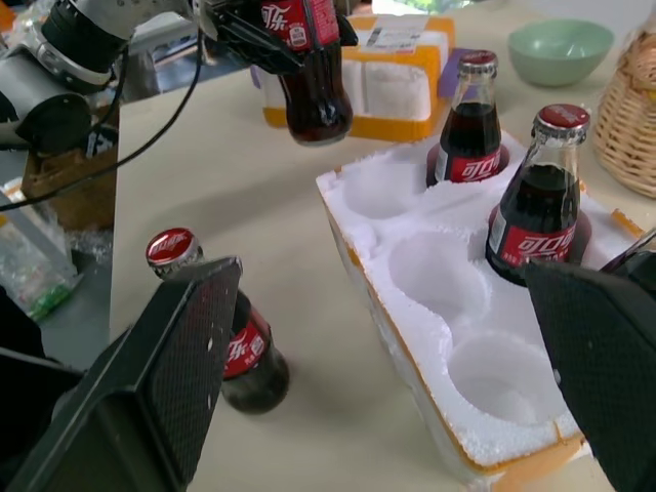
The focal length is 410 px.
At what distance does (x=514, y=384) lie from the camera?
256 mm

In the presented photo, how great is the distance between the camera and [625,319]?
0.215 feet

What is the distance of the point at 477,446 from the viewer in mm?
190

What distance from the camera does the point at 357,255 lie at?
28.5 centimetres

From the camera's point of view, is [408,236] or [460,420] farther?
[408,236]

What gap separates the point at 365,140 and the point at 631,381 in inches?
19.97

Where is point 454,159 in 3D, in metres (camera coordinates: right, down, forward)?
(0.104, -0.069, 0.327)

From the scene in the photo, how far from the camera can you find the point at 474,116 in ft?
1.003

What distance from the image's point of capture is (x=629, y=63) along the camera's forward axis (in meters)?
0.412

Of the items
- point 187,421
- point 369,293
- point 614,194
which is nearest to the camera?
point 187,421

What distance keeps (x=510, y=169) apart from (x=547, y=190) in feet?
0.294

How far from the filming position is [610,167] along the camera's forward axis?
0.432 m

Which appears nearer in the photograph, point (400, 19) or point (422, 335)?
point (422, 335)

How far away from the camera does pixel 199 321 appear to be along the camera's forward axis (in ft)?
0.239

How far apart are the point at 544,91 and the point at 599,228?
1.233 ft

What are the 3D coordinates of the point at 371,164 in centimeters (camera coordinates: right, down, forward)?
(4.0, -7.0, 35.4)

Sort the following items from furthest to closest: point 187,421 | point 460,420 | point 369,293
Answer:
point 369,293 > point 460,420 > point 187,421

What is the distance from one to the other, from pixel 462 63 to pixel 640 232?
160 mm

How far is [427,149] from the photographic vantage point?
14.24 inches

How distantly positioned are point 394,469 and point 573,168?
22.3cm

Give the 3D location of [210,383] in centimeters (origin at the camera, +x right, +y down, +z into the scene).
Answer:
(-2.2, 2.7, 7.8)

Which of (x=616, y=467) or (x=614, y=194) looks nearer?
(x=616, y=467)
